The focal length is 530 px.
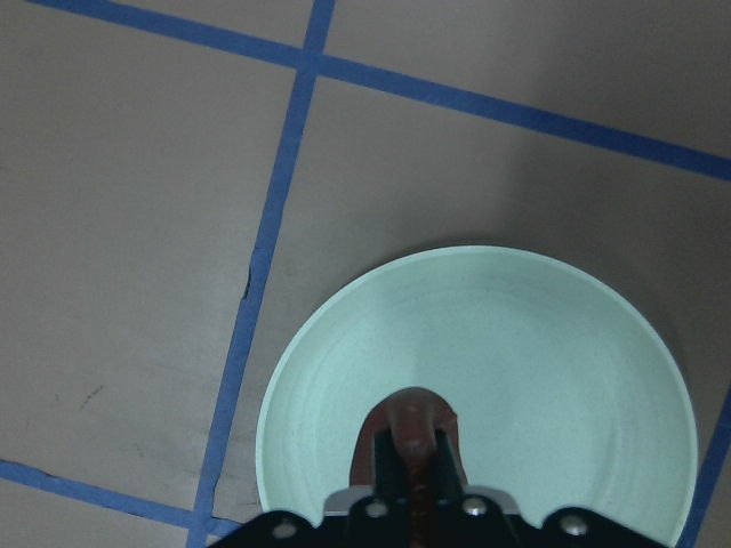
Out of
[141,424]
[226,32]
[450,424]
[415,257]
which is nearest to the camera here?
[450,424]

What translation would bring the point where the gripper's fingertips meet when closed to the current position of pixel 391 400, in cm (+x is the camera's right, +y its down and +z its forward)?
(-0.6, -2.0, 0.1)

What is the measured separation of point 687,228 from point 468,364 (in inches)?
4.79

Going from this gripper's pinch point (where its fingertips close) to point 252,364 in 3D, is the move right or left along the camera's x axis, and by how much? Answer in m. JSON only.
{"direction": "left", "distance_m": 0.071}

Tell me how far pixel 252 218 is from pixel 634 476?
0.223m

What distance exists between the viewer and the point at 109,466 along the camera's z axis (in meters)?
0.276

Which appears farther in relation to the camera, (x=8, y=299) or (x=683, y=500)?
(x=8, y=299)

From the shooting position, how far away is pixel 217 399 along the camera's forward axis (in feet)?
0.883

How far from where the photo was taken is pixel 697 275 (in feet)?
0.827

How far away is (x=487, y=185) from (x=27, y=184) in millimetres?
227

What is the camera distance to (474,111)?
9.81 inches

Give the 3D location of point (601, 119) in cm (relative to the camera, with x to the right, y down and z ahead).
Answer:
(10.8, -7.2, 24.7)

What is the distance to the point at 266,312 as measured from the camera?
0.263 meters

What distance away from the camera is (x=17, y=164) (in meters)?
0.262

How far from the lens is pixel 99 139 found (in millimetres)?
259

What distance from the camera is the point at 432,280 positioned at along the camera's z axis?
244mm

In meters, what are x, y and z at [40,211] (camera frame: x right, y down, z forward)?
(-0.165, -0.031, 0.264)

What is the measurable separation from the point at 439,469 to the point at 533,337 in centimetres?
13.6

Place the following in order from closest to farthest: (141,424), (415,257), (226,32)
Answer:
(415,257), (226,32), (141,424)

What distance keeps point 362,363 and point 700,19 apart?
224 millimetres

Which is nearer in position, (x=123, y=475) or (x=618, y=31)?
(x=618, y=31)

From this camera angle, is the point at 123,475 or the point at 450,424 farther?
the point at 123,475

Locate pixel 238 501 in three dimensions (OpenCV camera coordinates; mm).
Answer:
(-69, 119, 274)

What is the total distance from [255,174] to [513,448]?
0.607ft

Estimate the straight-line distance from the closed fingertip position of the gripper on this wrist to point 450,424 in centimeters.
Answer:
1.8

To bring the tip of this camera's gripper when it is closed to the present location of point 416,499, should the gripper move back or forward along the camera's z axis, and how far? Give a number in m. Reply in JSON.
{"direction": "back", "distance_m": 0.025}

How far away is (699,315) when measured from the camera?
10.00 inches
